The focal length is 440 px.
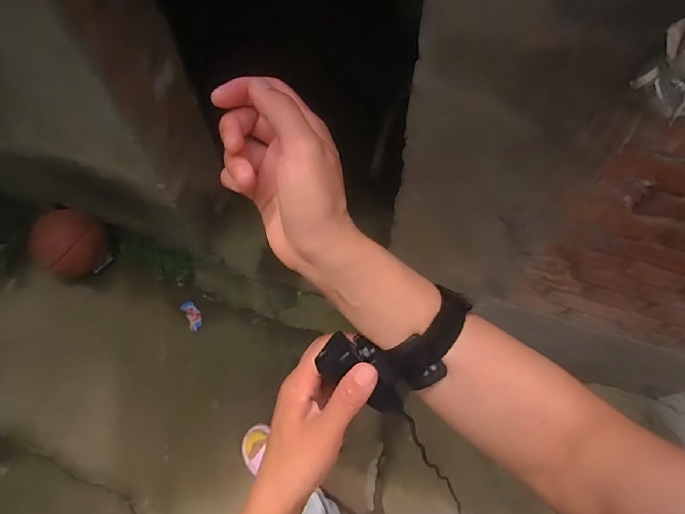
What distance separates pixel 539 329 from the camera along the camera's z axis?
3.695 ft

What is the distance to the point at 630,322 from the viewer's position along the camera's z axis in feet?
3.282

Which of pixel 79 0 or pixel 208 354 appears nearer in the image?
pixel 79 0

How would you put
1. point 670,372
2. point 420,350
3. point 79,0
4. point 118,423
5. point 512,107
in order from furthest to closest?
point 118,423, point 670,372, point 79,0, point 512,107, point 420,350

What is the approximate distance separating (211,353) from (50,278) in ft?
2.283

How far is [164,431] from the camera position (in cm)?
130.8

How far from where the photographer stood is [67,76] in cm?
86.5

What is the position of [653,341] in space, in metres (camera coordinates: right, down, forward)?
(0.721, 0.197, 1.042)

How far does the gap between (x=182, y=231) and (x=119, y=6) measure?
2.285 feet

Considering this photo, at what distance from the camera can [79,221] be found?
1558mm

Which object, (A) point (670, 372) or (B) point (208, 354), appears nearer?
(A) point (670, 372)

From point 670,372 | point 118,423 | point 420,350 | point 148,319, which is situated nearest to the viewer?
point 420,350

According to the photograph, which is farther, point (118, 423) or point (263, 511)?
point (118, 423)

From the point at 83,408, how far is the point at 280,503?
50.43 inches

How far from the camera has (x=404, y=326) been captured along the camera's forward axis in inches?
11.21

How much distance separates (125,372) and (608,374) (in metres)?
1.411

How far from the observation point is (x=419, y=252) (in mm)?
965

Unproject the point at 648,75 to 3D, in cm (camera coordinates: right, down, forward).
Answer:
(30.4, -18.0, 44.6)

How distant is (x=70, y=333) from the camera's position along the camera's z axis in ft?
4.830

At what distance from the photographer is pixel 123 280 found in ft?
5.037

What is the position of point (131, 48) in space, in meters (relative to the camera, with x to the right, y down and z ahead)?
(-0.447, -0.439, 0.914)

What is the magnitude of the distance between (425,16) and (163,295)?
4.236 feet

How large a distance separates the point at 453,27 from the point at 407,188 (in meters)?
0.335
